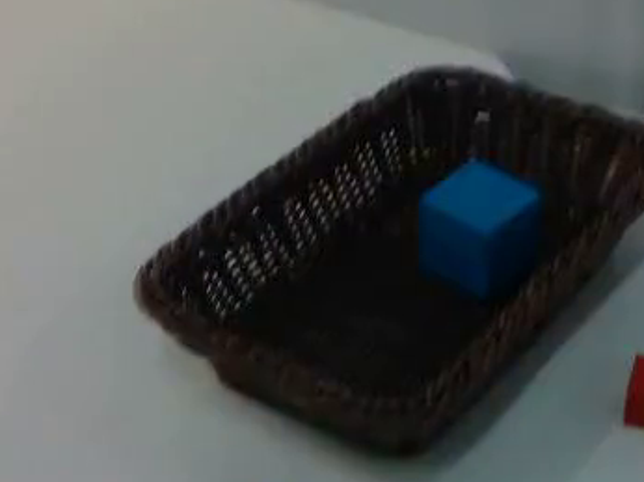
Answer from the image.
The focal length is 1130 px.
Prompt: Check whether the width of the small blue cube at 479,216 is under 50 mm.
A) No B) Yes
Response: A

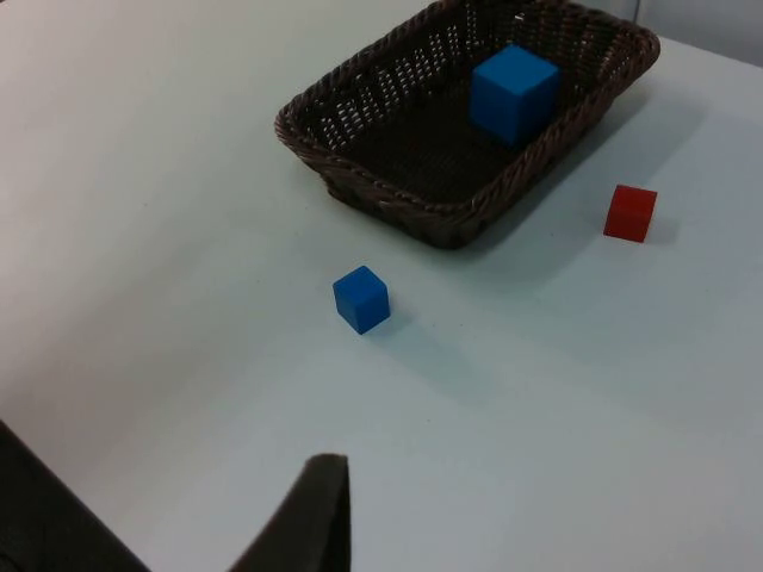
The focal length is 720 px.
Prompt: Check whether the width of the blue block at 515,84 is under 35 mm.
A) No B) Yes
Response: A

